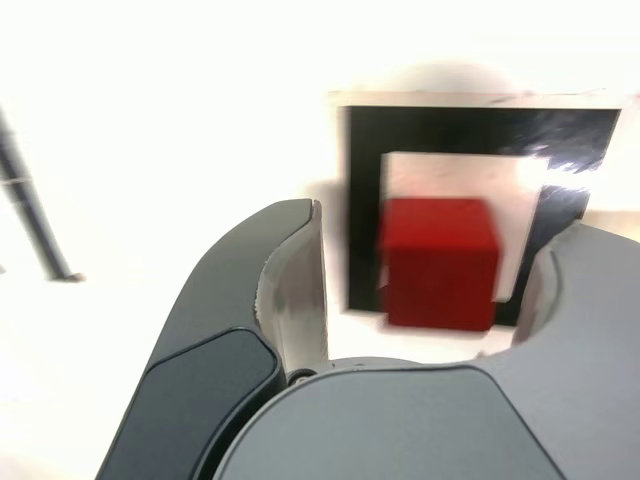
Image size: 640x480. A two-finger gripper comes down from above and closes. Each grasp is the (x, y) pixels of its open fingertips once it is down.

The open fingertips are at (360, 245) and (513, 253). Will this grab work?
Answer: Yes

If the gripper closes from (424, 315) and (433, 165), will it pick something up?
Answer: Yes

